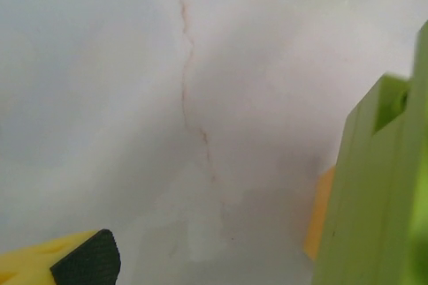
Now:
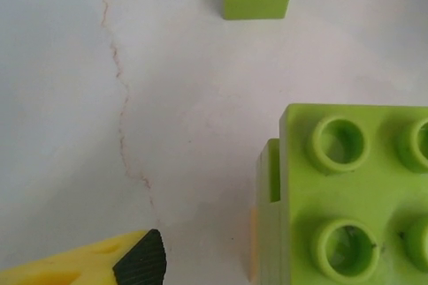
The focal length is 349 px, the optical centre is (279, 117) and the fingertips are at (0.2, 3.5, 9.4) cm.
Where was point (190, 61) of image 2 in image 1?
[256, 23]
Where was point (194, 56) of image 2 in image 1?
[260, 19]
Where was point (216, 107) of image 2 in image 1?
[280, 72]
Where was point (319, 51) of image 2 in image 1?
[389, 23]
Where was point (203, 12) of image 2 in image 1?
out of view
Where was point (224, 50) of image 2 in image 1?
[291, 15]
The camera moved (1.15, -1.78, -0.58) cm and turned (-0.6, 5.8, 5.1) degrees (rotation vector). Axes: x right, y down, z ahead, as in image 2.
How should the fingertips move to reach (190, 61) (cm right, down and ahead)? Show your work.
In image 1: (256, 23)
Lens distortion: small
With the camera's turn undone = (256, 23) rotated by (0.6, -5.8, -5.1) degrees = (211, 22)
Shift in y = 22 - 61 = -39 px
Pixels from centre = 22 - 117 = -95 px
Depth = (focal length * move down - pixels from centre * move ahead) / shift = (349 * (-1.78) - (-95) * (-0.58)) / (-39) = (-621.22 - 55.1) / (-39) = -676.32 / (-39) = 17.3 cm
Right of the camera = (x - centre x) * depth / focal length = (190 - 279) * 17.3 / 349 = -4.4 cm
Down from the camera = (y - centre y) * depth / focal length = (61 - 117) * 17.3 / 349 = -2.8 cm
Offset = (right, down, depth) - fingertips = (-4.4, -2.8, 17.3) - (0.2, 3.5, 9.4) = (-4.6, -6.3, 7.9) cm
If I closed now, would that point be between the fingertips? no
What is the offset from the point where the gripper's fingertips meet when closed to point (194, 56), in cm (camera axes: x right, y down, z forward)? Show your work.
In image 1: (260, 19)
Lens distortion: small
With the camera's turn undone = (260, 19) rotated by (0.6, -5.8, -5.1) degrees = (215, 18)
Shift in y = 18 - 56 = -38 px
Pixels from centre = 18 - 117 = -99 px
Depth = (focal length * move down - pixels from centre * move ahead) / shift = (349 * (-1.78) - (-99) * (-0.58)) / (-38) = (-621.22 - 57.42) / (-38) = -678.64 / (-38) = 17.9 cm
Right of the camera = (x - centre x) * depth / focal length = (194 - 279) * 17.9 / 349 = -4.4 cm
Down from the camera = (y - centre y) * depth / focal length = (56 - 117) * 17.9 / 349 = -3.1 cm
Offset = (right, down, depth) - fingertips = (-4.4, -3.1, 17.9) - (0.2, 3.5, 9.4) = (-4.6, -6.6, 8.5) cm
If I closed now, would that point be between the fingertips? no
